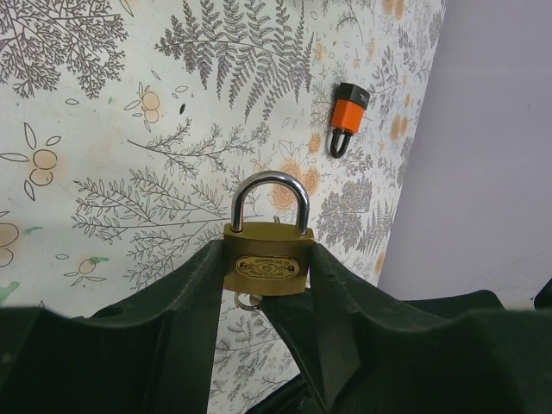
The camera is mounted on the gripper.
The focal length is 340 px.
Relative to the brass padlock at pixel [267, 254], is the orange-and-black padlock at pixel [351, 98] on the left or the right in the image? right
In the photo, compared with the brass padlock at pixel [267, 254], is the orange-and-black padlock at pixel [351, 98] down or up? up
Is the measured width of the brass padlock at pixel [267, 254] above 5 cm? Answer yes or no. No
Relative to the camera, is the brass padlock at pixel [267, 254] closer or farther than the orange-and-black padlock at pixel [351, 98]? closer
